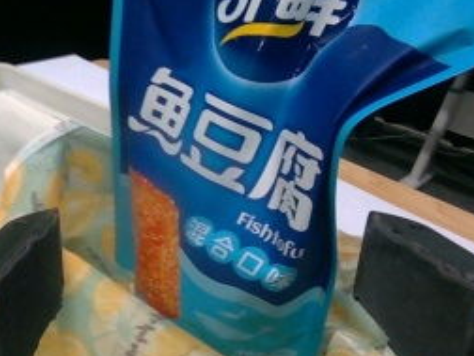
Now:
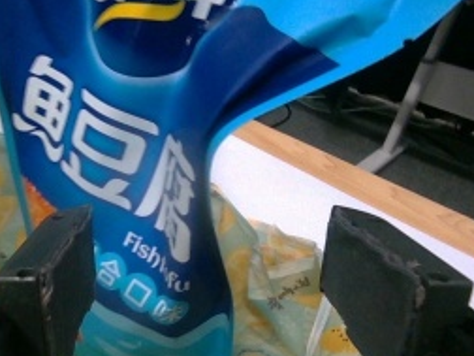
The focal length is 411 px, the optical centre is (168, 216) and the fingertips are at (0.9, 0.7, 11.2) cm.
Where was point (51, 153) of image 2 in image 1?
[168, 148]
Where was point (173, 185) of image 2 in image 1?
[293, 167]
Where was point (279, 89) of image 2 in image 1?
[397, 87]
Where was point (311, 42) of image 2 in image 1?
[426, 50]
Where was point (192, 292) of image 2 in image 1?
[303, 260]
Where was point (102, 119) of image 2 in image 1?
[225, 117]
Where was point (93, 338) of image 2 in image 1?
[192, 312]
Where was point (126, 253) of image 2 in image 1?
[240, 230]
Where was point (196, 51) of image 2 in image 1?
[313, 62]
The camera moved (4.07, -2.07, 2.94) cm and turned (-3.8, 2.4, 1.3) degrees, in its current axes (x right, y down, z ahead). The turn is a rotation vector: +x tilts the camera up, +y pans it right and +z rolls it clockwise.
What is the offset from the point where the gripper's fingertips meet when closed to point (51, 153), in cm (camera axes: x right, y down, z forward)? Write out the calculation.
Same point in image 1: (168, 148)
Lens distortion: small
Corrected for the turn = (168, 148) rotated by (3.8, -2.4, -1.3) degrees = (149, 120)
Parallax in x = 149 - 51 = 98 px
Pixels from centre = 149 - 168 = -19 px
Depth = (focal length × move right - pixels from centre × move ahead) / parallax = (411 × 4.07 - (-19) × 2.94) / 98 = (1672.77 - (-55.86)) / 98 = 1728.63 / 98 = 17.6 cm
Right of the camera = (x - centre x) × depth / focal length = (51 - 168) × 17.6 / 411 = -5.0 cm
Down from the camera = (y - centre y) × depth / focal length = (153 - 216) × 17.6 / 411 = -2.7 cm
From the fingertips = (right, down, depth) - fingertips = (-5.0, -2.7, 17.6) - (0.9, 0.7, 11.2) = (-5.9, -3.4, 6.4) cm
If I closed now, would that point be between the fingertips? no
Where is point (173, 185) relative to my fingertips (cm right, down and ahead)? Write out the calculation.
Same point in image 1: (293, 167)
Lens distortion: small
Corrected for the turn = (293, 167) rotated by (3.8, -2.4, -1.3) degrees = (274, 137)
Parallax in x = 274 - 173 = 101 px
Pixels from centre = 274 - 168 = 106 px
Depth = (focal length × move right - pixels from centre × move ahead) / parallax = (411 × 4.07 - 106 × 2.94) / 101 = (1672.77 - 311.64) / 101 = 1361.13 / 101 = 13.5 cm
Right of the camera = (x - centre x) × depth / focal length = (173 - 168) × 13.5 / 411 = 0.2 cm
Down from the camera = (y - centre y) × depth / focal length = (185 - 216) × 13.5 / 411 = -1.0 cm
From the fingertips = (right, down, depth) - fingertips = (0.2, -1.0, 13.5) - (0.9, 0.7, 11.2) = (-0.7, -1.7, 2.3) cm
If I closed now, would that point be between the fingertips? no
